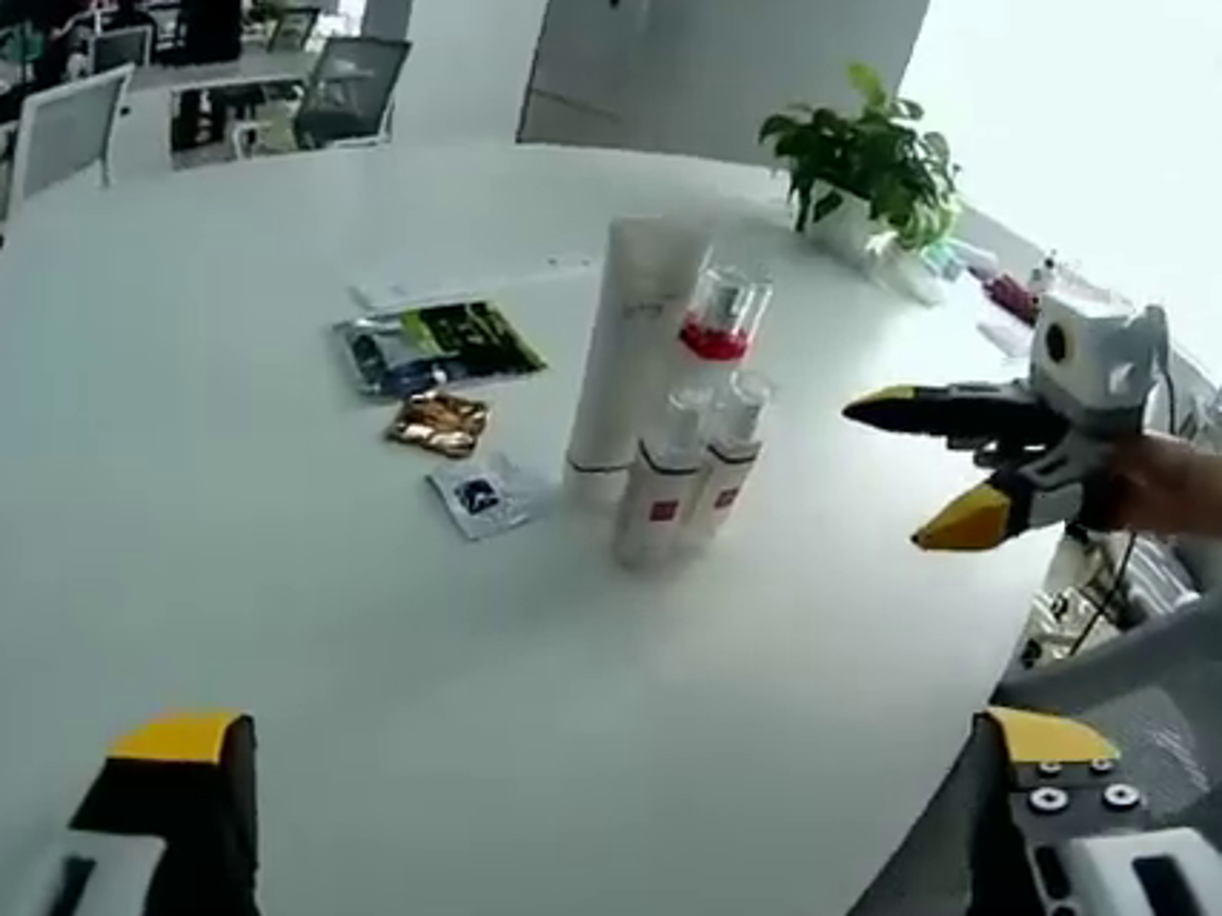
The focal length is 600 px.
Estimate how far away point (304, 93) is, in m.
1.73
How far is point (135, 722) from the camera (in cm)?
19.7
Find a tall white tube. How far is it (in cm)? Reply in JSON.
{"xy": [653, 256], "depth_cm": 28.9}
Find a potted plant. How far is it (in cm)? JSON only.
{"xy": [871, 176], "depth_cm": 89.5}
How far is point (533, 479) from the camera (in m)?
0.40
